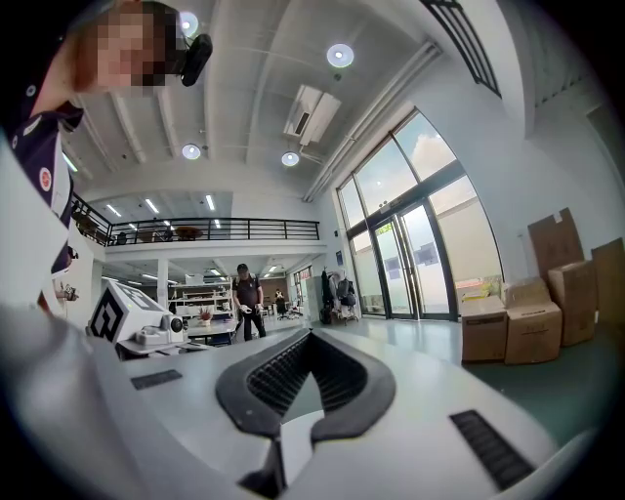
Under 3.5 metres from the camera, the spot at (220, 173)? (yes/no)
no
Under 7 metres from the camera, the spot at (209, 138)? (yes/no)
yes
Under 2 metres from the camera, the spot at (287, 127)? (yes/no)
no
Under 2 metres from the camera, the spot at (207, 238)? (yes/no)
no
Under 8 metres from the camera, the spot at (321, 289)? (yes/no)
yes
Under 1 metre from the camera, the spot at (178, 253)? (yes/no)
no
